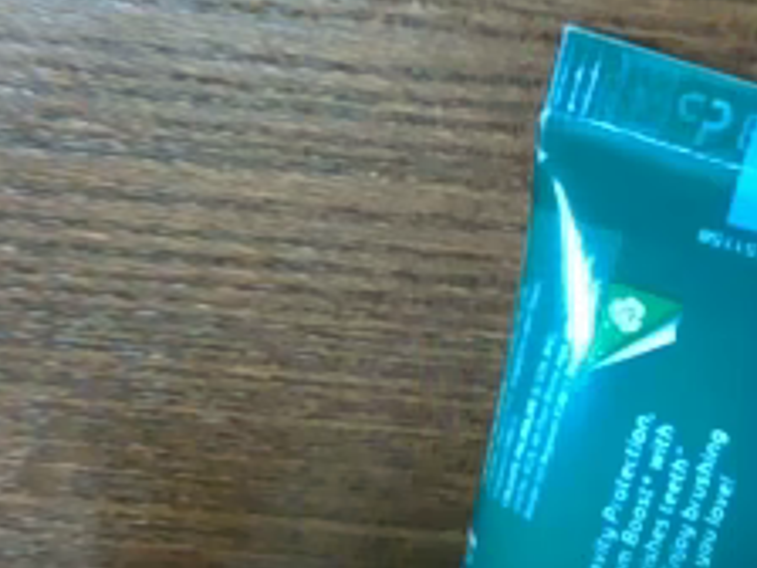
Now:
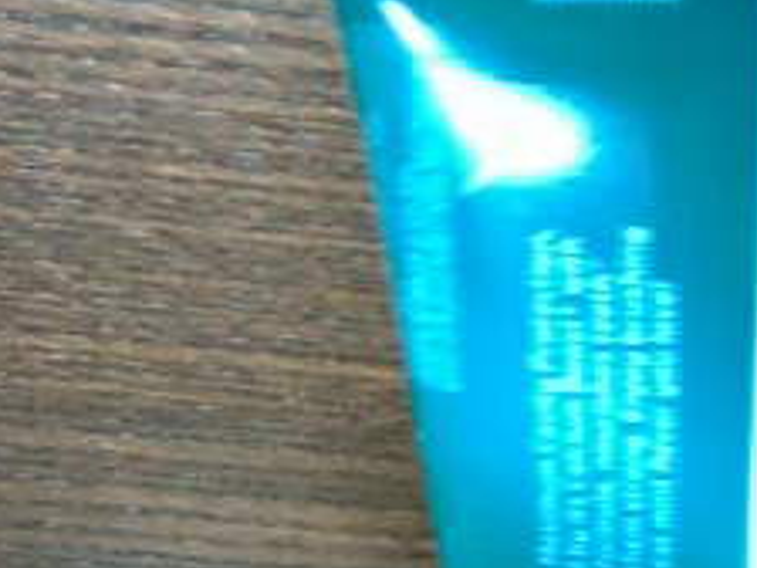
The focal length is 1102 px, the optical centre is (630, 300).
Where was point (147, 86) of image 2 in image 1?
[227, 306]
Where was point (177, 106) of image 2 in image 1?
[251, 321]
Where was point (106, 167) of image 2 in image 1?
[191, 369]
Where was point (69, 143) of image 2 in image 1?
[161, 351]
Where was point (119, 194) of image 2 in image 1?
[201, 391]
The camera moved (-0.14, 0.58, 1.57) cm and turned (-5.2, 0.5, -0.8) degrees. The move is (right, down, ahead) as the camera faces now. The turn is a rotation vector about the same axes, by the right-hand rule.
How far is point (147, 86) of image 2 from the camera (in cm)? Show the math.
Match in image 1: (227, 306)
Lens distortion: small
With the camera's turn undone = (227, 306) rotated by (5.2, -0.5, 0.8) degrees = (215, 200)
Shift in y = 200 - 86 = 114 px
Pixels from centre = 200 - 300 = -100 px
Depth = (focal length * move down - pixels from centre * move ahead) / shift = (1102 * 0.58 - (-100) * 1.57) / 114 = (639.16 - (-157)) / 114 = 796.16 / 114 = 7.0 cm
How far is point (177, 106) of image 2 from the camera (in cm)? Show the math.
Match in image 1: (251, 321)
Lens distortion: small
With the camera's turn undone = (251, 321) rotated by (5.2, -0.5, 0.8) degrees = (240, 215)
Shift in y = 215 - 106 = 109 px
Pixels from centre = 215 - 300 = -85 px
Depth = (focal length * move down - pixels from centre * move ahead) / shift = (1102 * 0.58 - (-85) * 1.57) / 109 = (639.16 - (-133.45)) / 109 = 772.61 / 109 = 7.1 cm
